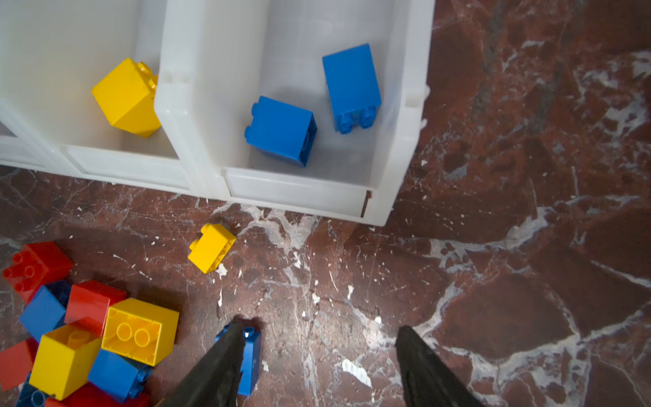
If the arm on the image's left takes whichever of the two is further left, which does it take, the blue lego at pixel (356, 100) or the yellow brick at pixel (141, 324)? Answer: the yellow brick
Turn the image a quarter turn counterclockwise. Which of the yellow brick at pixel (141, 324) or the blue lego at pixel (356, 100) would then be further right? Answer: the yellow brick
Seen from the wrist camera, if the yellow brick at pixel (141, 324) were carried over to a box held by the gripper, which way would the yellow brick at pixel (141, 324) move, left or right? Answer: right
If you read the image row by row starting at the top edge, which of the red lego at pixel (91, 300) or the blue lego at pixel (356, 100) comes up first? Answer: the blue lego
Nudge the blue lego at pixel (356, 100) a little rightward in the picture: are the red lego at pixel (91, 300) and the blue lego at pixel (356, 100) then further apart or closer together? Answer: further apart
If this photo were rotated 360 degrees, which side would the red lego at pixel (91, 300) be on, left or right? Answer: left
